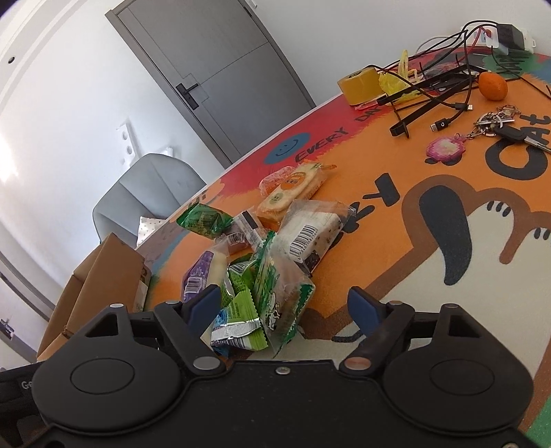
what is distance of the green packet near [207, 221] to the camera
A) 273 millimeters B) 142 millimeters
A) 273 millimeters
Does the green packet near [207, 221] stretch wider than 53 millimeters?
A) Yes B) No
B) No
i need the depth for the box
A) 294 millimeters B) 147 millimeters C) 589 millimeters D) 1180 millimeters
A) 294 millimeters
